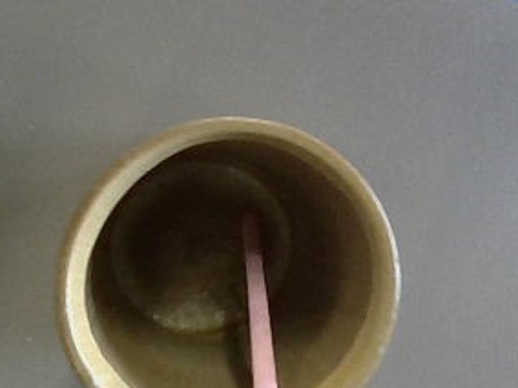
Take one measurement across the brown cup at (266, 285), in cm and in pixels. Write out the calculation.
Real size ≈ 8.9 cm
Edge pixels: (59, 285), (398, 285)
Apparent size = 398 - 59 = 339 px
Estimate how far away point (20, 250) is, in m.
0.331
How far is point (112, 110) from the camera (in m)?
0.327
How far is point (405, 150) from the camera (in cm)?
33.5
